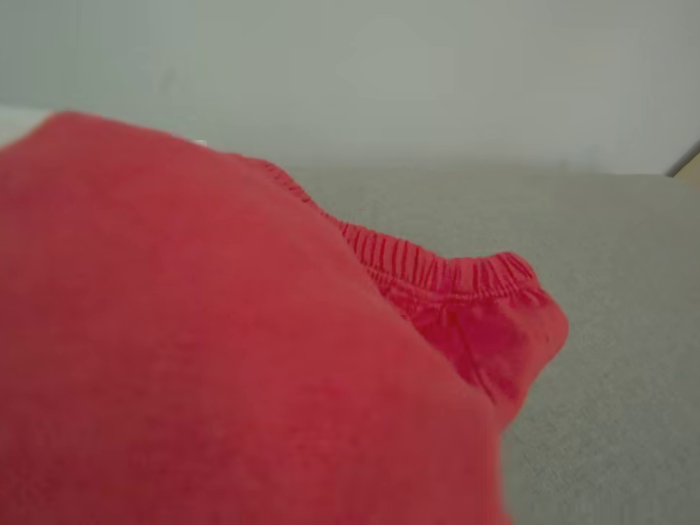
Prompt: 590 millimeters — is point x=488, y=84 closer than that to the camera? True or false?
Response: true

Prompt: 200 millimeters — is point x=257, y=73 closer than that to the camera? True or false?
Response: false

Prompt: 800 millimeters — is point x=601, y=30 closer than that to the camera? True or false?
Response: true

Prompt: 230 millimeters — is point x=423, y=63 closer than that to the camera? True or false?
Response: false

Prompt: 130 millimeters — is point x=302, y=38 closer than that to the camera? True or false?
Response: false

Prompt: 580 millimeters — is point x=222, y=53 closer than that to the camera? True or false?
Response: true

